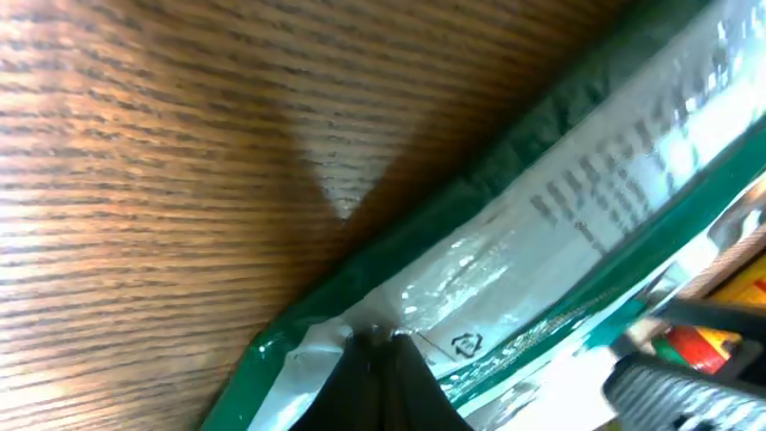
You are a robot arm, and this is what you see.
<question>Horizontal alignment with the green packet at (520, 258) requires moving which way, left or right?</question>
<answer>right</answer>
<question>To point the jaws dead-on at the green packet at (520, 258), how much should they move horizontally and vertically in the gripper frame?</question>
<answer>0.033 m to the right, then 0.022 m up</answer>
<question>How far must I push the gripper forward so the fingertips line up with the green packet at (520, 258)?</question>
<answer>0.009 m</answer>
